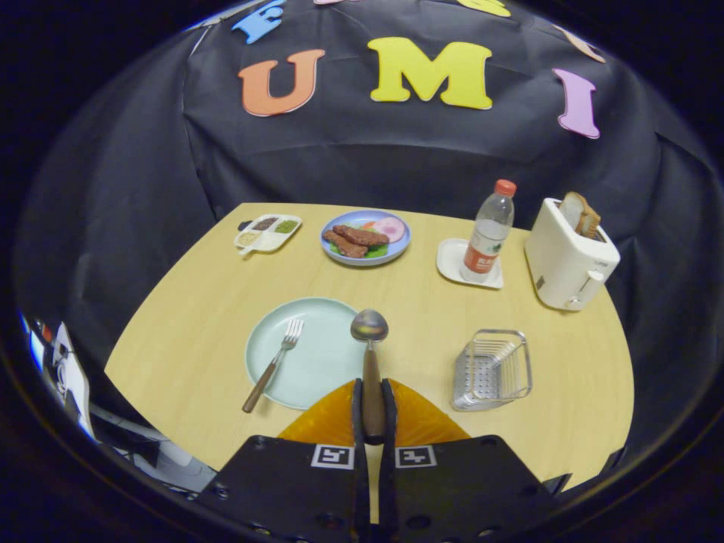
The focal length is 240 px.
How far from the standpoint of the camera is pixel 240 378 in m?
0.320

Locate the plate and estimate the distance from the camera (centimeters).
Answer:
(320, 354), 35.0 centimeters

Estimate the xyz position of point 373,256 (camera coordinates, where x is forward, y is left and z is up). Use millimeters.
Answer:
(510, -24, 35)

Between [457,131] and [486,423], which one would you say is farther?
[457,131]

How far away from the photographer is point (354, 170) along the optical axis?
2.386 feet

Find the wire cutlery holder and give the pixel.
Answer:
[492, 369]

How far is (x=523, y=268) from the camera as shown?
0.457 m

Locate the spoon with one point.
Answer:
(369, 354)

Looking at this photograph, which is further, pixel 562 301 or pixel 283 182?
pixel 283 182

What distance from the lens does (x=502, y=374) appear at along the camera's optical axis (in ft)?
0.921

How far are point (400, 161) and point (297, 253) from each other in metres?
0.442

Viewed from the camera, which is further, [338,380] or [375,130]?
[375,130]

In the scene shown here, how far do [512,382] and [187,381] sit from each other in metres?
0.543

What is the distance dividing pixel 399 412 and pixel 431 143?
2.416 ft

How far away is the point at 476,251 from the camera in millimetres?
392

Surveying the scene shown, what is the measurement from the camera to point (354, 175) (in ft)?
2.427

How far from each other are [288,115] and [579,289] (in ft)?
3.135

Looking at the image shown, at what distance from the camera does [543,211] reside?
0.393 metres

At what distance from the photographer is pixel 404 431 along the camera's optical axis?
0.078 m

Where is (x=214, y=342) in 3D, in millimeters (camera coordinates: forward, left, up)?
(373, 277, -149)
